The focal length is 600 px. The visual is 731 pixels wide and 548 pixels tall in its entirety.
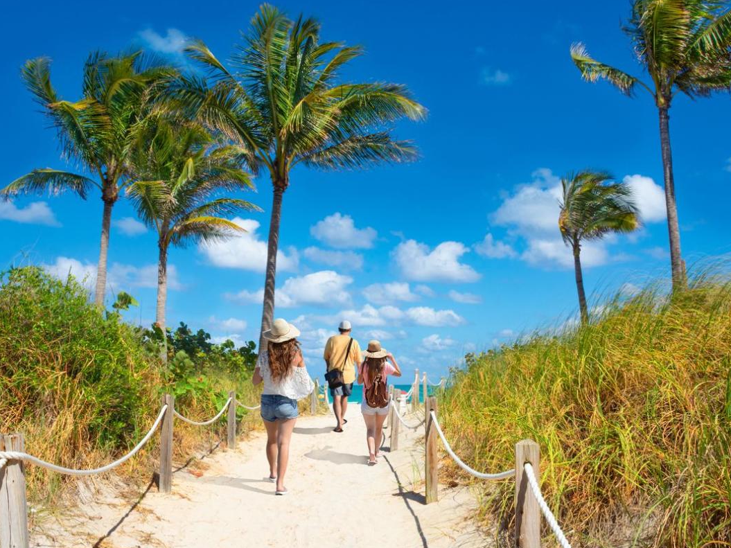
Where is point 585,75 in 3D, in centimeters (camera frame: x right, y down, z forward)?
(711, -642, 1918)

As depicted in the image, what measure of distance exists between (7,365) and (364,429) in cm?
787

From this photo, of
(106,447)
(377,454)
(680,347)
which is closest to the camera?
(680,347)

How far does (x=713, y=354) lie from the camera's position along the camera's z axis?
4.94 m

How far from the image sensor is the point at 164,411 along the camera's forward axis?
6.41 meters

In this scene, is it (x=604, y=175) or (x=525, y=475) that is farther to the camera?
(x=604, y=175)

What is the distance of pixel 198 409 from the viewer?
9223 millimetres

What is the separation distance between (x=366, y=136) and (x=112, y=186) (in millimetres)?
9659

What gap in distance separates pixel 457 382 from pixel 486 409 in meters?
3.86

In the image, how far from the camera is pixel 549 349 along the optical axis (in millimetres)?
6379

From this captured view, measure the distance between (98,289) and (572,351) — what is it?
18426mm

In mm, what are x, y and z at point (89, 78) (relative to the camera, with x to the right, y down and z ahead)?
(-9264, -6567, 20113)

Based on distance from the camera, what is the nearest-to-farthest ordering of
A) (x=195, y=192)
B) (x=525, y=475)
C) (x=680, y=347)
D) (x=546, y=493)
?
(x=525, y=475), (x=546, y=493), (x=680, y=347), (x=195, y=192)

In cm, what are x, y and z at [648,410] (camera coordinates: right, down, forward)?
(210, 102, 441)

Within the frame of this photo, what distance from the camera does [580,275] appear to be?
30.0 metres

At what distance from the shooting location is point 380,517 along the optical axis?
6.12m

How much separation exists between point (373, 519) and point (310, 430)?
610 cm

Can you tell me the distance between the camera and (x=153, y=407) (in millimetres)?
7142

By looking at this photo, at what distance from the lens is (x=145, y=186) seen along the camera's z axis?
62.4 feet

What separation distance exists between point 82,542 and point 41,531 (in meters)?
0.31

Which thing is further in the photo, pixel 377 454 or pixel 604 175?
pixel 604 175

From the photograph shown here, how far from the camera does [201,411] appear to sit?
365 inches

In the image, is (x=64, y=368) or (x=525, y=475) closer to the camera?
(x=525, y=475)
